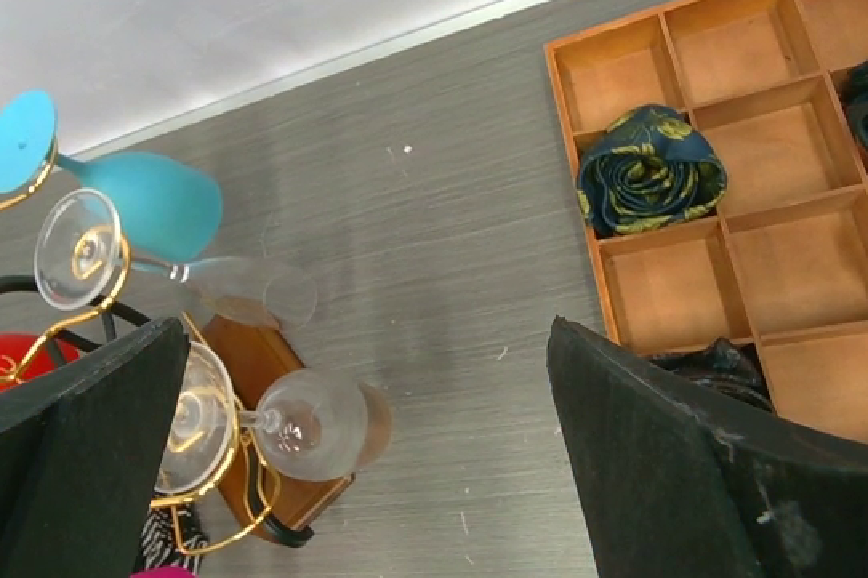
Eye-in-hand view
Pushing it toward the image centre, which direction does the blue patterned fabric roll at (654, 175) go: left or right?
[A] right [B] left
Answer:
[B]
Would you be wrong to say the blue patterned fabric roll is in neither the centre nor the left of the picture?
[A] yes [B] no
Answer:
[B]
